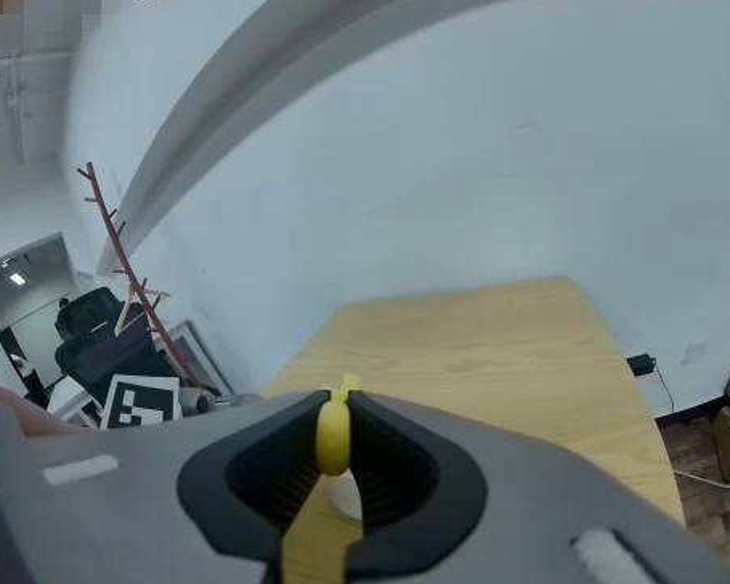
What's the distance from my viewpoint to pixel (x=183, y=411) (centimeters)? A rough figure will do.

Looks like 17 centimeters.

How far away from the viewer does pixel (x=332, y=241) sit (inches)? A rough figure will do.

Close to 26 inches.

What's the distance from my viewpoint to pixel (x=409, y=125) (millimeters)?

445 millimeters or so.

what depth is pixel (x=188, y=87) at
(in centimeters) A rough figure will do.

It's 40 centimeters away.

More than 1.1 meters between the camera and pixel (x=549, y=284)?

No

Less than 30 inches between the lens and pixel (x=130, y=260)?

No

